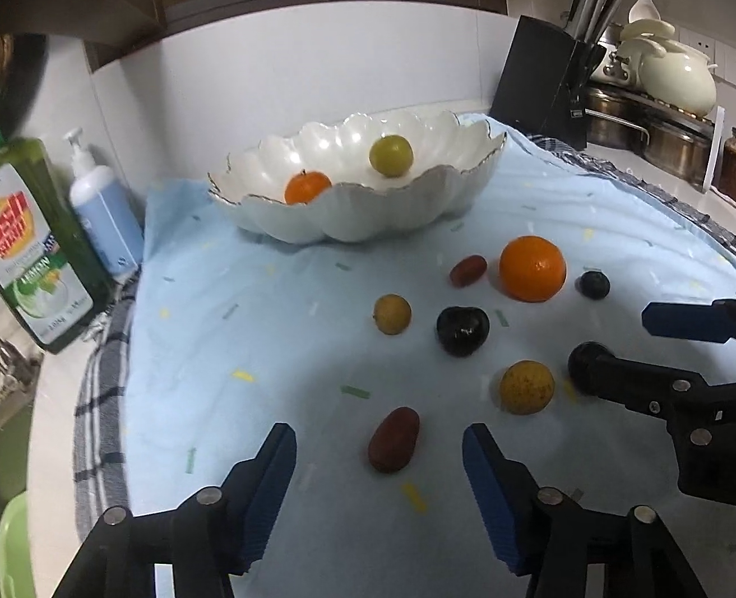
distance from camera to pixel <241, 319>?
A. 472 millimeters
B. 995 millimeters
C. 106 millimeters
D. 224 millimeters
D
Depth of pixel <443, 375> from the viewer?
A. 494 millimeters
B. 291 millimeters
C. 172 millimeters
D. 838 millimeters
C
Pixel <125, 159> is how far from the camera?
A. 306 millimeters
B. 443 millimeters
A
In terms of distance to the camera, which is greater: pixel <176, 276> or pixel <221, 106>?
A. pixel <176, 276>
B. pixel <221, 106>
B
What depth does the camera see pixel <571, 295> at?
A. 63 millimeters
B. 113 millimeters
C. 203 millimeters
C
